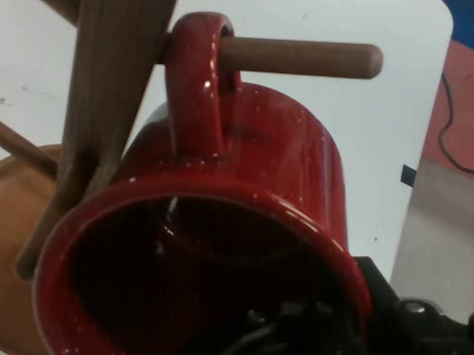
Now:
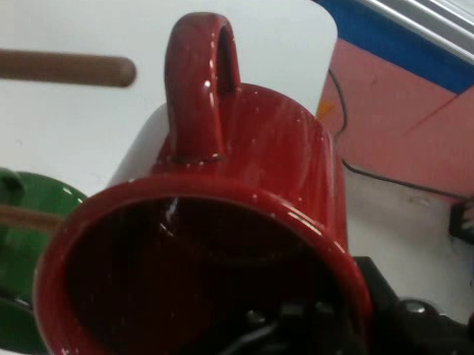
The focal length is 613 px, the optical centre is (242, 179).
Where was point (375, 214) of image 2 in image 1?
[459, 215]
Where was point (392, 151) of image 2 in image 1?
out of view
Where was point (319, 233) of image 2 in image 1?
moved
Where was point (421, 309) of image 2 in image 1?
on the gripper
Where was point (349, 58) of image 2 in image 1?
hidden
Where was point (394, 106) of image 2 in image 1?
out of view
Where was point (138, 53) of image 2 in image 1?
hidden
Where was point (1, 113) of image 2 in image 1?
hidden
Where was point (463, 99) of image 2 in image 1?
out of view
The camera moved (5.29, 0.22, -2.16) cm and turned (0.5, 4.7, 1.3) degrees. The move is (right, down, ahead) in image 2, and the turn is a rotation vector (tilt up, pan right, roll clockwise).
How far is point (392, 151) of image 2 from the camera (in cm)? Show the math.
Match in image 1: out of view, so can't triangulate
Depth ≈ 121.7 cm
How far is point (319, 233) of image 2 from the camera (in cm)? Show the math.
Match in image 1: it moved, so can't triangulate
Depth ≈ 13.7 cm
